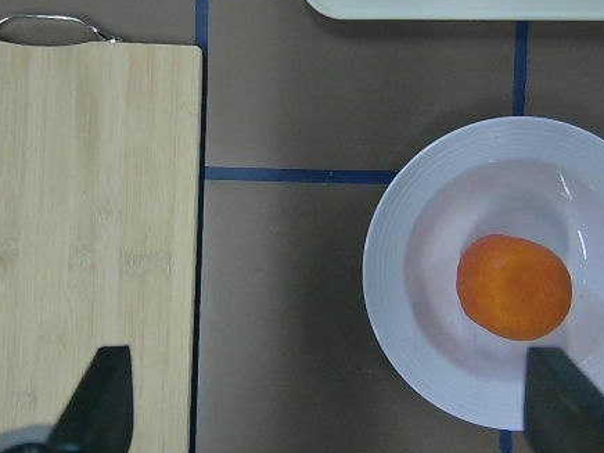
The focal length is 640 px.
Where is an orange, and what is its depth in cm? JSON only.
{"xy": [513, 284], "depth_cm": 41.8}
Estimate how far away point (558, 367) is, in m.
0.13
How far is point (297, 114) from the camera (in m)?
0.48
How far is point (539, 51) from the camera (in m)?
0.48
